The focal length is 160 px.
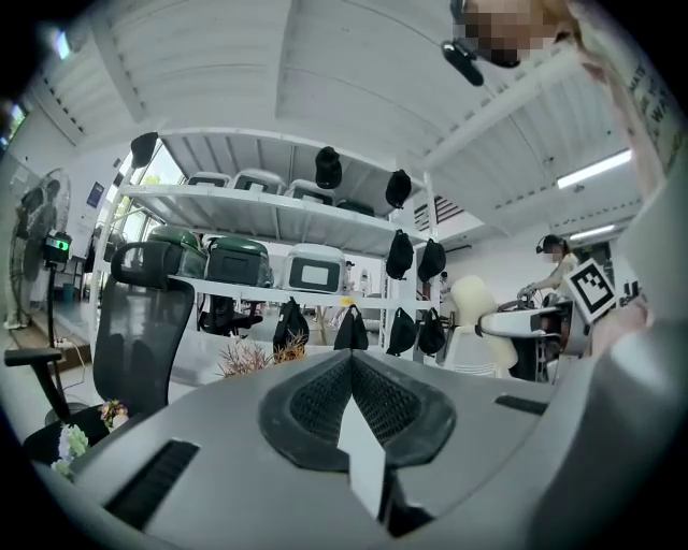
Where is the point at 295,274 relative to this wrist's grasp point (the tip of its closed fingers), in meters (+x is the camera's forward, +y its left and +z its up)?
(0.616, 0.248, 0.048)

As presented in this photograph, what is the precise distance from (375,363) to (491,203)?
3668mm

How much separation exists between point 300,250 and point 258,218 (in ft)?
1.23

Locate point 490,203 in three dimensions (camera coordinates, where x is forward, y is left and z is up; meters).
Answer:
(2.263, -2.646, 1.288)

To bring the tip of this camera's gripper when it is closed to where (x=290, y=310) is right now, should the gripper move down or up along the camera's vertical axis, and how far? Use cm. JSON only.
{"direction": "down", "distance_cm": 9.0}

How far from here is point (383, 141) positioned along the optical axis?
159.9 cm

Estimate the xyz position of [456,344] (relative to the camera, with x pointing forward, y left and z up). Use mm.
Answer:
(847, -679, -443)

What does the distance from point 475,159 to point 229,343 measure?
318.5 centimetres

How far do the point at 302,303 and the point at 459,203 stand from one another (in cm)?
276.1

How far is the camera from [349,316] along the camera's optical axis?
0.67 m

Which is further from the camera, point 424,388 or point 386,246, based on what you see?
point 386,246

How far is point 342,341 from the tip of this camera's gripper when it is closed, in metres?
0.56

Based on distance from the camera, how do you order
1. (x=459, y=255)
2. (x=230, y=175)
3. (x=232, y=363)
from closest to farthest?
(x=232, y=363)
(x=230, y=175)
(x=459, y=255)

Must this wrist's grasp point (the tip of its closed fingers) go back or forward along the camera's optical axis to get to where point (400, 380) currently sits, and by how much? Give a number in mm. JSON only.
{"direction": "back", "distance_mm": 41}

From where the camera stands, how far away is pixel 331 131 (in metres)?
1.40

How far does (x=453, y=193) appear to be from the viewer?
2057 mm

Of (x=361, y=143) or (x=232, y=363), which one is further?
(x=361, y=143)

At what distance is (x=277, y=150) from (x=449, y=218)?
3.98 meters

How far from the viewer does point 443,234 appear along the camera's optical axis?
3577mm

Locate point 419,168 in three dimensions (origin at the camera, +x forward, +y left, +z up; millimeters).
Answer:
(1782, -943, 1368)

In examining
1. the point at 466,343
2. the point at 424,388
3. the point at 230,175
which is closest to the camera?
the point at 424,388

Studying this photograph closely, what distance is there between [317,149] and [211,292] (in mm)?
897

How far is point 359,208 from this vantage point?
98.7 cm

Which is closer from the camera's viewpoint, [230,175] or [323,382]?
[323,382]

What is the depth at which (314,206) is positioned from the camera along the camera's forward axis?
709mm

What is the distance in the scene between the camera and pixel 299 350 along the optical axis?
0.38 metres

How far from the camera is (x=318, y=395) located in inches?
2.83
